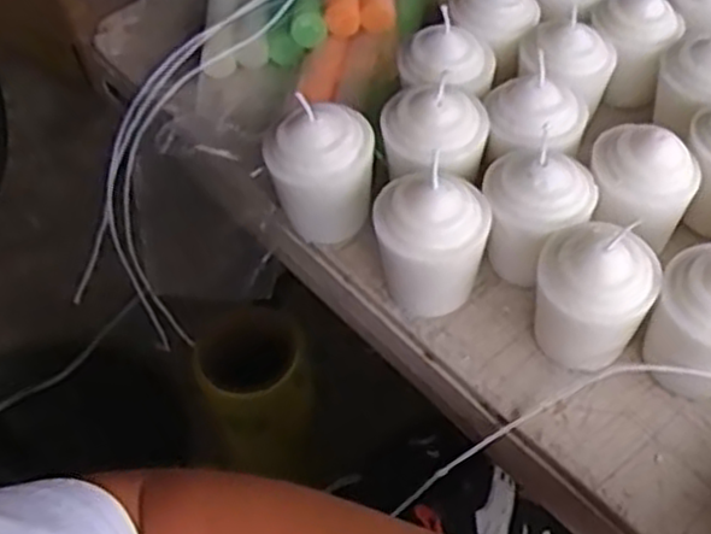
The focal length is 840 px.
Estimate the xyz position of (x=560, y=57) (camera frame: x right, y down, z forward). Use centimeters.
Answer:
(12.0, -12.2, 47.2)

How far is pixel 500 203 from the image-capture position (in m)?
0.42

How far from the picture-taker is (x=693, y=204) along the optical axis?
446 mm

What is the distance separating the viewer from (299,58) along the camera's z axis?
56.2cm

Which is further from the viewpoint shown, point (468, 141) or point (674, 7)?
point (674, 7)

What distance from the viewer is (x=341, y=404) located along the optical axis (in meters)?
1.47

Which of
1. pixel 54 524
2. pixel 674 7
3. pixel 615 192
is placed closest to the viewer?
pixel 54 524

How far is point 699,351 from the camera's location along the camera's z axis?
37.3 cm

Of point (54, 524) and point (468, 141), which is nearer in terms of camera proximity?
point (54, 524)

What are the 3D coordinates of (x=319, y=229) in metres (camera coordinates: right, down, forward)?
(-0.019, -0.021, 0.474)

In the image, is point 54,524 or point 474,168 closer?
point 54,524

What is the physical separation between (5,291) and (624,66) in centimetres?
117.5

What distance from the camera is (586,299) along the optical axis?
1.236ft

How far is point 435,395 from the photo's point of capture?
46.5 cm

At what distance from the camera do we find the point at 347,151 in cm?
43.4

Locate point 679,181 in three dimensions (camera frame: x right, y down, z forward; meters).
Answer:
(0.168, -0.044, 0.419)

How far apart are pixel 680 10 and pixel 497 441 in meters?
0.30

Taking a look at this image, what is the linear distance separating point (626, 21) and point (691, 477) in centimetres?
27.8

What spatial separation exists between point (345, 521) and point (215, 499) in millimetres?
54

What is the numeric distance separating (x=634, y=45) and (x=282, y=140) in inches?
8.99

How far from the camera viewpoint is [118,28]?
24.09 inches

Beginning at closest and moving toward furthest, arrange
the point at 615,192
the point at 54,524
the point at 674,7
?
the point at 54,524 < the point at 615,192 < the point at 674,7

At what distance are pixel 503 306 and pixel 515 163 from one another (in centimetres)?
8.0
